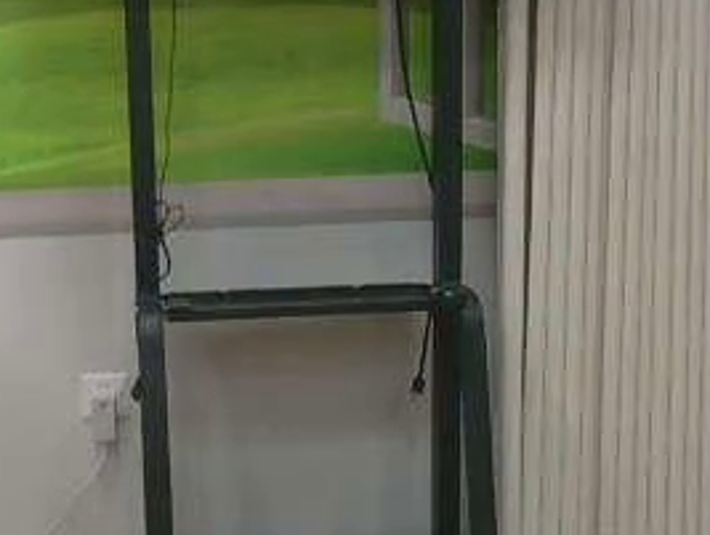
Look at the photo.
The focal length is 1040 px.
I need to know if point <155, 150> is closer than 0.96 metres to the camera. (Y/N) N
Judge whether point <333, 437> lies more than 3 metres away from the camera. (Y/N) N
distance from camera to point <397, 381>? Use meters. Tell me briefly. I'd estimate 2.00 metres.
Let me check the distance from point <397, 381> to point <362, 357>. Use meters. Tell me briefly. Straight line: 0.08 metres.
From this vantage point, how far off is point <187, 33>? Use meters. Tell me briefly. I'd estimate 1.86 metres.
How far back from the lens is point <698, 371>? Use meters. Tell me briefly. I'd estimate 1.93 metres.
